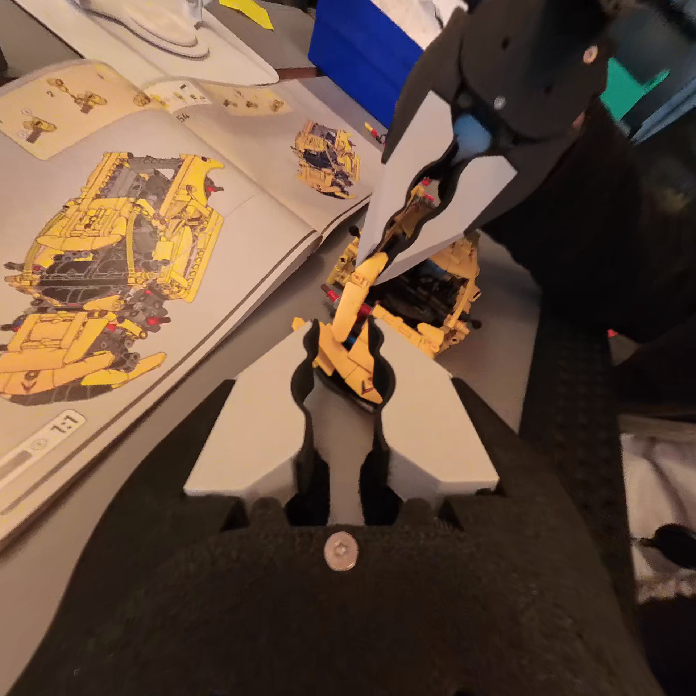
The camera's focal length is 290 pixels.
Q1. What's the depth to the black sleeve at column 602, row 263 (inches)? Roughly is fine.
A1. 12

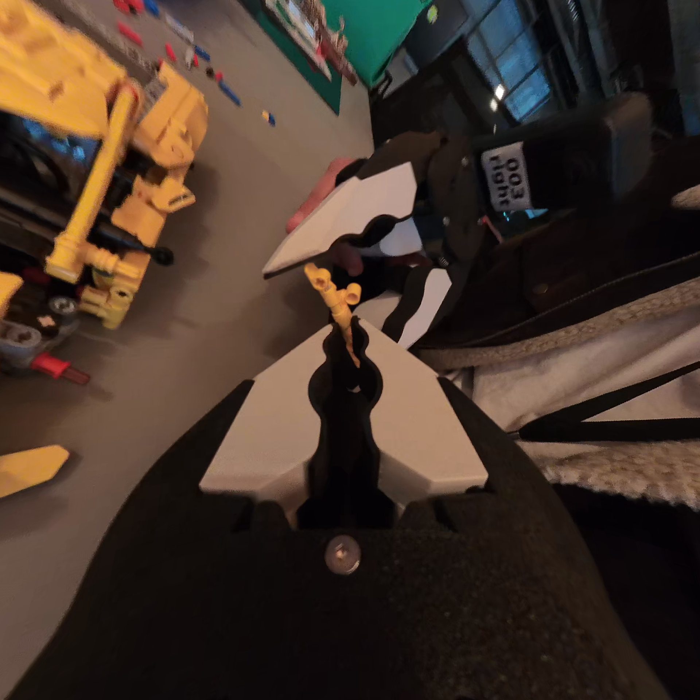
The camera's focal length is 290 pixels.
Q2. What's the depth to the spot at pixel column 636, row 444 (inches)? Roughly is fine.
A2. 7

